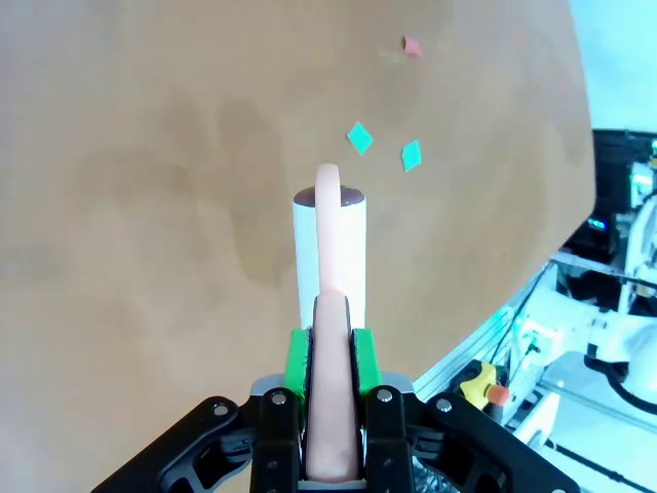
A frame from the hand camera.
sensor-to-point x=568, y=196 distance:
612 millimeters
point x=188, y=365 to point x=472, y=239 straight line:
359 millimeters
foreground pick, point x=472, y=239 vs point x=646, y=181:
point x=472, y=239
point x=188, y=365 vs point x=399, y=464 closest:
point x=399, y=464
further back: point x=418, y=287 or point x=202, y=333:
point x=418, y=287
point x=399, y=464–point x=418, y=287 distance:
341 millimeters
